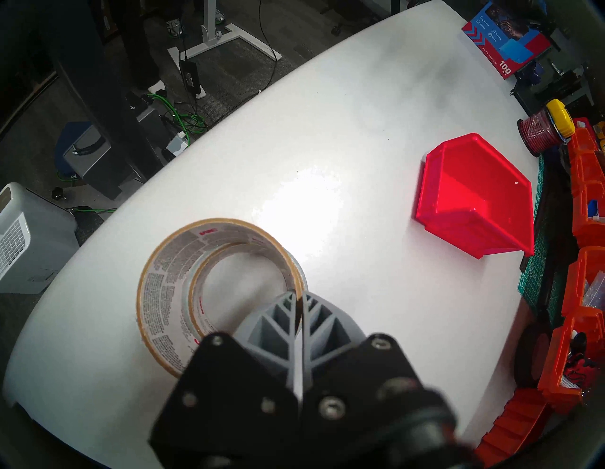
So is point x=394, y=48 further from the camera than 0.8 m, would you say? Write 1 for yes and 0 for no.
0
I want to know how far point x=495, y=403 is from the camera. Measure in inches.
about 10.0 in
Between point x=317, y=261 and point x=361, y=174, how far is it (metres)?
about 0.118 m
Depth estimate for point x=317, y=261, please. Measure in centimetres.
about 23.1 cm
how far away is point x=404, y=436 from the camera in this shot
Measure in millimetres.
about 41 mm
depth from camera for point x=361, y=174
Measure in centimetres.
about 26.7 cm
